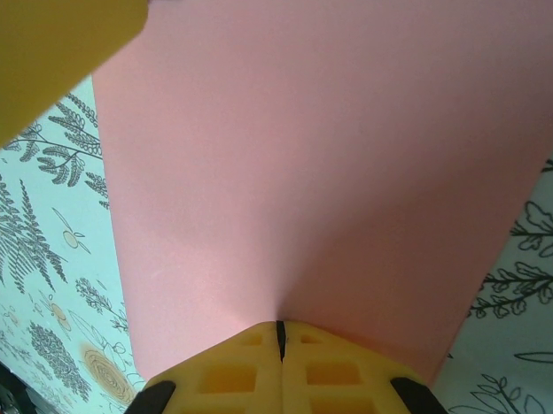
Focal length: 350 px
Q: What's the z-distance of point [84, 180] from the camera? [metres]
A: Point [84, 180] has a depth from the camera of 0.112 metres.
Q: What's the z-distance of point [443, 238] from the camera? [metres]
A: Point [443, 238] has a depth from the camera of 0.061 metres.
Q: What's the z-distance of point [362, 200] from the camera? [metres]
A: Point [362, 200] has a depth from the camera of 0.066 metres.
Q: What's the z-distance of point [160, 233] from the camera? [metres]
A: Point [160, 233] has a depth from the camera of 0.103 metres.
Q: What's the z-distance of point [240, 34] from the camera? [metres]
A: Point [240, 34] has a depth from the camera of 0.064 metres.
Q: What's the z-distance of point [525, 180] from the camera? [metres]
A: Point [525, 180] has a depth from the camera of 0.051 metres.
